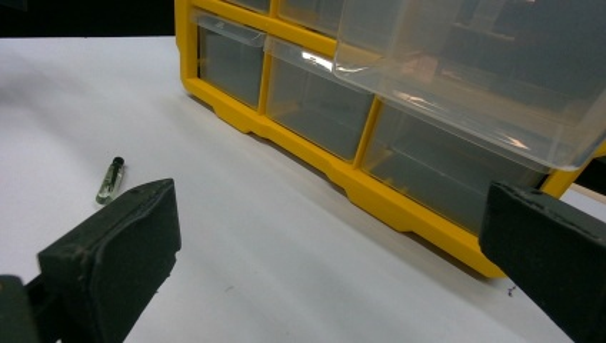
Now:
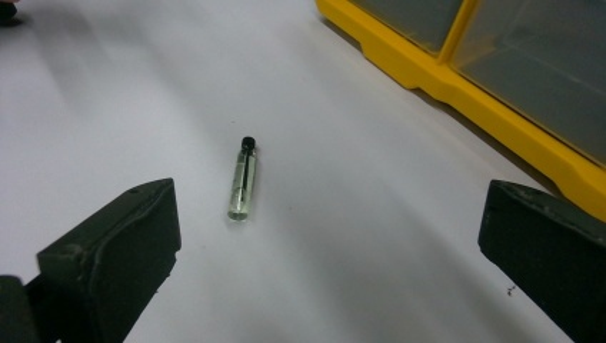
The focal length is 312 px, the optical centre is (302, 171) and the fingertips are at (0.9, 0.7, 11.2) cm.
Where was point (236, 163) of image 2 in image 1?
[107, 172]
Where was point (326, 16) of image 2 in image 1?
[191, 92]
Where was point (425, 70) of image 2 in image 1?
[251, 119]
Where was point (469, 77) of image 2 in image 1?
[279, 122]
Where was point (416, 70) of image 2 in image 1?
[247, 120]
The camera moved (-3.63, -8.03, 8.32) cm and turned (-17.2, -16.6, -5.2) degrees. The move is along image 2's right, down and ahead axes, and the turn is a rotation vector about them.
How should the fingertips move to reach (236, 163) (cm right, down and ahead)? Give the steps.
Match in image 1: (107, 172)
Lens distortion: small
Without the rotation = (107, 172) rotated by (17.2, 16.6, 5.2) degrees = (215, 68)
Disparity in y = 68 − 163 = -95 px
Pixels from centre = 68 − 171 = -103 px
Depth = (focal length × move down − pixels from centre × move ahead) / disparity = (312 × (-8.03) − (-103) × 8.32) / (-95) = (-2505.36 − (-856.96)) / (-95) = -1648.4 / (-95) = 17.4 cm
Right of the camera = (x − centre x) × depth / focal length = (236 − 302) × 17.4 / 312 = -3.7 cm
Down from the camera = (y − centre y) × depth / focal length = (163 − 171) × 17.4 / 312 = -0.4 cm
From the fingertips = (right, down, depth) − fingertips = (-3.7, -0.4, 17.4) − (0.9, 0.7, 11.2) = (-4.6, -1.1, 6.2) cm
Would closing now pinch that exact spot? no
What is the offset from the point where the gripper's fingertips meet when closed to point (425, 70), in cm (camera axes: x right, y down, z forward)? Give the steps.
Match in image 1: (251, 119)
Lens distortion: small
Without the rotation = (251, 119) rotated by (17.2, 16.6, 5.2) degrees = (352, 13)
Disparity in x = 352 − 425 = -73 px
Pixels from centre = 352 − 302 = 50 px
Depth = (focal length × move right − pixels from centre × move ahead) / disparity = (312 × (-3.63) − 50 × 8.32) / (-73) = (-1132.56 − 416) / (-73) = -1548.56 / (-73) = 21.2 cm
Right of the camera = (x − centre x) × depth / focal length = (425 − 302) × 21.2 / 312 = 8.4 cm
Down from the camera = (y − centre y) × depth / focal length = (70 − 171) × 21.2 / 312 = -6.9 cm
From the fingertips = (right, down, depth) − fingertips = (8.4, -6.9, 21.2) − (0.9, 0.7, 11.2) = (7.5, -7.6, 10.0) cm
Would closing now pinch that exact spot? no
